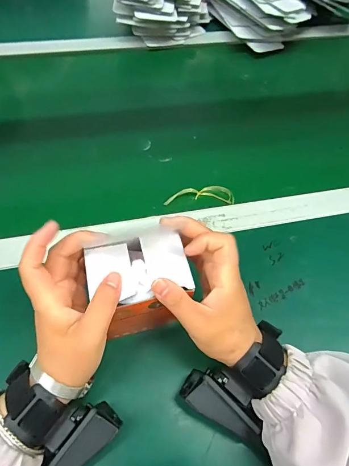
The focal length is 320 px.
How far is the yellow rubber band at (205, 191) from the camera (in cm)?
45.2
